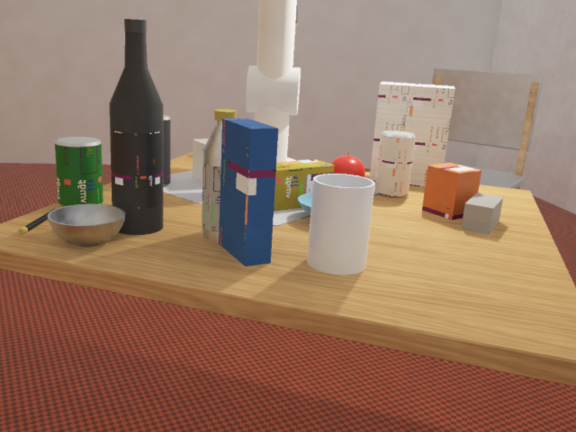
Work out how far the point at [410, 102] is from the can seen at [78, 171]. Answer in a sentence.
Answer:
A string stretched from the point at [410, 102] to the can seen at [78, 171] would measure 676 mm.
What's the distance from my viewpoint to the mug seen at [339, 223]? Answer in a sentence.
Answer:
The distance between the camera and the mug seen at [339, 223] comes out to 724 mm.
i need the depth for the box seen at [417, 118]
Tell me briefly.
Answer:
The depth of the box seen at [417, 118] is 1209 mm.
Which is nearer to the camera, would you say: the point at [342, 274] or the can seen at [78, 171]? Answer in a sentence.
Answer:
Comparing the point at [342, 274] with the can seen at [78, 171], the nearer to the camera is the point at [342, 274].
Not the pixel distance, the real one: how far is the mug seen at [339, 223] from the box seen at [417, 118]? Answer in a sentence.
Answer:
The real-world distance between the mug seen at [339, 223] and the box seen at [417, 118] is approximately 566 mm.
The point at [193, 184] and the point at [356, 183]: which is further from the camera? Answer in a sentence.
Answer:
Between the point at [193, 184] and the point at [356, 183], the more distant from the lens is the point at [193, 184].
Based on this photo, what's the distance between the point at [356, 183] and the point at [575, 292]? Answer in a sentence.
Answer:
The 3D distance between the point at [356, 183] and the point at [575, 292] comes to 303 mm.
